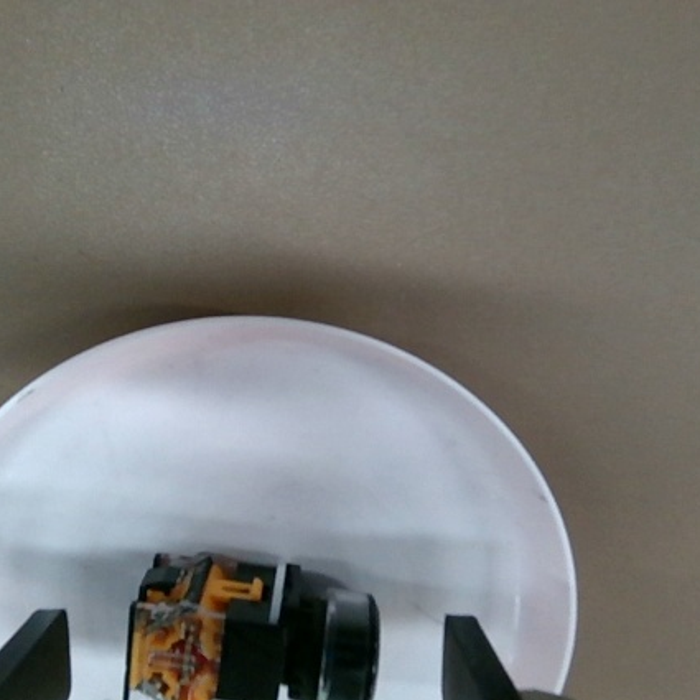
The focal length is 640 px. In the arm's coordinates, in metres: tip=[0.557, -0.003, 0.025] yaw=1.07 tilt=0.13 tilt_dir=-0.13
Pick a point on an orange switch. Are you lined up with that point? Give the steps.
Orange switch: at (251, 658)
Spot straight below the gripper: (262, 627)
Gap right in the picture ≈ -0.003 m
Gap up in the picture ≈ -0.009 m
Picture right, in the arm's axes = (cos(yaw), sin(yaw)) = (cos(1.07), sin(1.07)) = (0.480, 0.877)
Picture up, in the arm's axes = (-sin(yaw), cos(yaw)) = (-0.877, 0.480)
Move = gap right · picture right + gap up · picture up = -0.003 · (0.480, 0.877) + (-0.009) · (-0.877, 0.480) = (0.006, -0.007) m
Goal = tip + move = (0.557, -0.003) + (0.006, -0.007) = (0.563, -0.010) m
Distance to move = √(0.006² + (-0.007)²) = 0.009 m
Lined up (within 0.02 m)? 0.009 < 0.02, so yes
